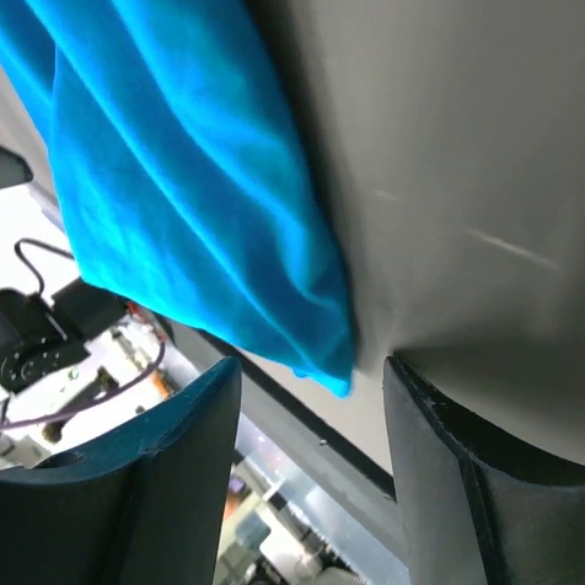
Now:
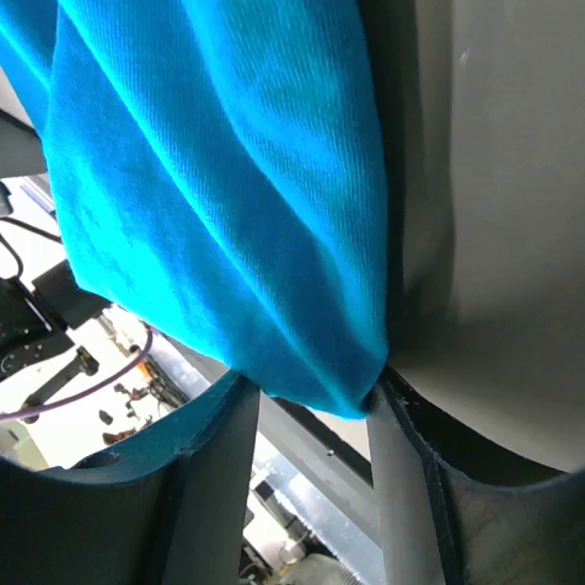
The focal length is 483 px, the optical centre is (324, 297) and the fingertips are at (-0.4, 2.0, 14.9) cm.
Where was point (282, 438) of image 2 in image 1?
[292, 445]
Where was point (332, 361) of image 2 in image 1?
[289, 317]
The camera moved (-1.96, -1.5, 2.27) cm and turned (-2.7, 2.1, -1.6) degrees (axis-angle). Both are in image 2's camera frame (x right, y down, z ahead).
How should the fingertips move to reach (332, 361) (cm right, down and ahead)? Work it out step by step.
In image 1: (289, 317)
Lens distortion: small
Corrected for the turn = (289, 317) rotated by (2.7, -2.1, 1.6) degrees = (271, 293)
Parallax in y = 293 - 361 = -68 px
Pixels from centre = 293 - 297 = -4 px
Depth = (focal length * move down - pixels from centre * move ahead) / parallax = (483 * (-1.5) - (-4) * 2.27) / (-68) = (-724.5 - (-9.08)) / (-68) = -715.42 / (-68) = 10.5 cm
Right of the camera = (x - centre x) * depth / focal length = (332 - 324) * 10.5 / 483 = 0.2 cm
Down from the camera = (y - centre y) * depth / focal length = (361 - 297) * 10.5 / 483 = 1.4 cm
From the fingertips = (right, down, depth) - fingertips = (0.2, 1.4, 10.5) - (-0.4, 2.0, 14.9) = (0.6, -0.6, -4.4) cm
Between the fingers? no
